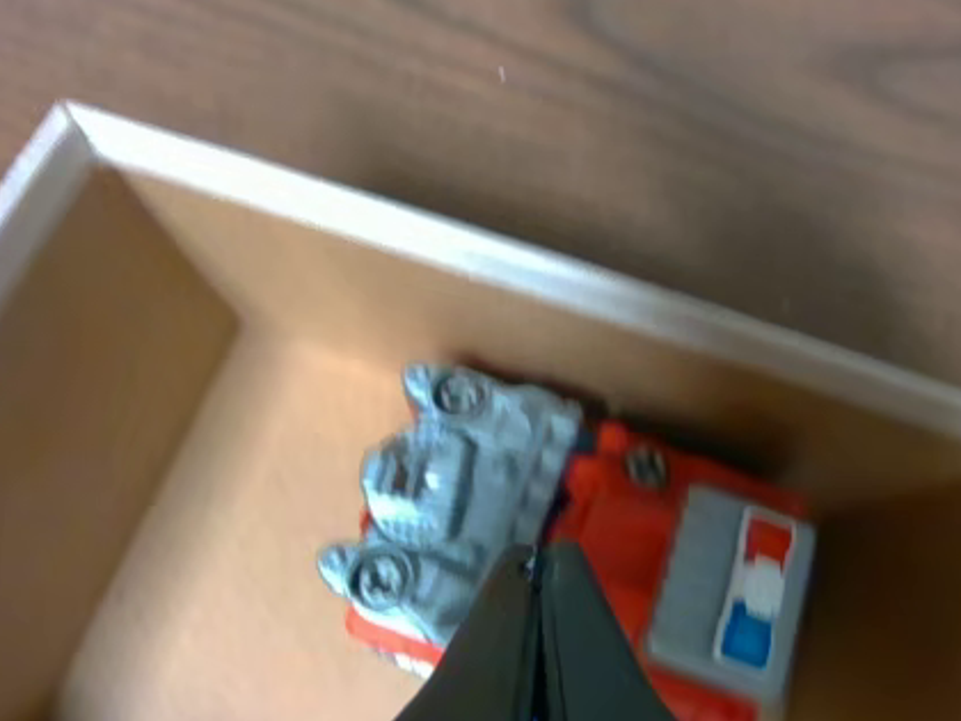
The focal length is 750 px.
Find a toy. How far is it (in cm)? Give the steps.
Location: (509, 472)
Edge pixels: (366, 500), (798, 611)
Apparent span = √((798 − 366)² + (611 − 500)²) = 446 px
Physical span ≈ 8.3 cm
Depth = focal length × physical span ÷ apparent span = 750 × 8.3 ÷ 446 = 14.0 cm
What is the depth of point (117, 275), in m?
0.154
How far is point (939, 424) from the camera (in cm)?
12.6
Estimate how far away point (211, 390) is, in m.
0.214
